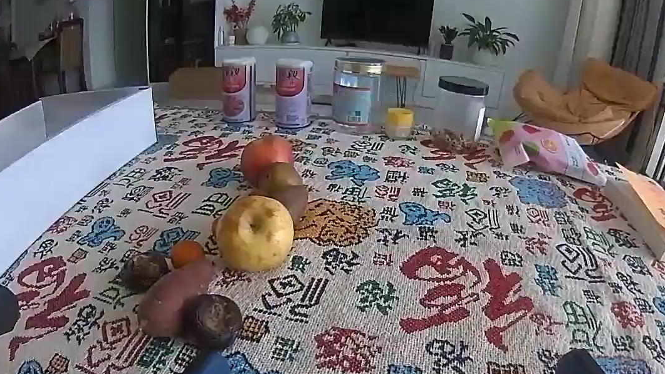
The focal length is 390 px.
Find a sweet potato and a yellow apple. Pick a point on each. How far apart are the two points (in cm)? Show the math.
Sweet potato: at (160, 312), depth ≈ 22.3 cm
Yellow apple: at (254, 235), depth ≈ 29.4 cm
Difference across the image ≈ 7.0 cm
Depth difference = 29.4 - 22.3 = 7.1 cm
Total distance = √(difference across the image² + depth difference²) = √(7.0² + 7.1²) = 10.0 cm
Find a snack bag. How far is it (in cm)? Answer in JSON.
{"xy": [557, 153], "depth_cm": 57.6}
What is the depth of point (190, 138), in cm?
57.2
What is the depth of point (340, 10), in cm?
260.1
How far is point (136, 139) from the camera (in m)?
0.492
